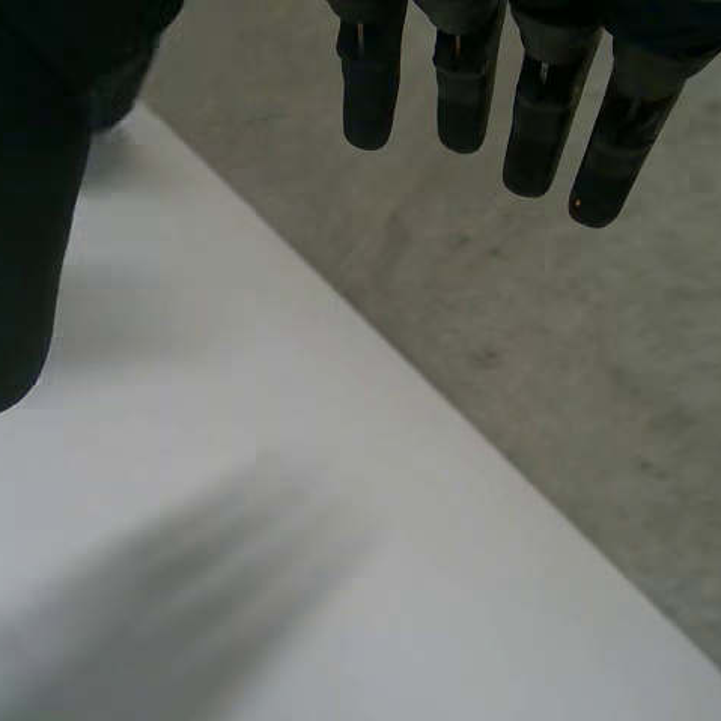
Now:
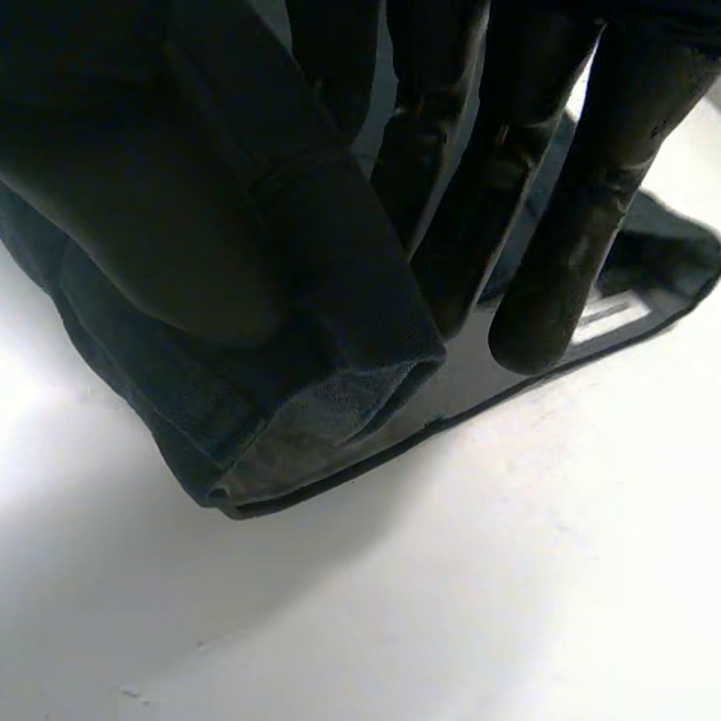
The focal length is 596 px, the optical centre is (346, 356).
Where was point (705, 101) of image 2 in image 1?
[370, 328]
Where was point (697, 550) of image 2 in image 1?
out of view
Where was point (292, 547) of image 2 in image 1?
out of view
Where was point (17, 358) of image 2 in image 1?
out of view
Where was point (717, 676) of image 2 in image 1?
out of view
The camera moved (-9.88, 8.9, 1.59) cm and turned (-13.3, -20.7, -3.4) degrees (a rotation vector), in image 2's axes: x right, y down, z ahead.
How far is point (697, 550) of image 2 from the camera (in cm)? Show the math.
Match in image 1: out of view, so can't triangulate
Depth ~ 25.4 cm
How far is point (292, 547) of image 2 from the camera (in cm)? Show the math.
Match in image 1: out of view, so can't triangulate
Depth ~ 18.9 cm
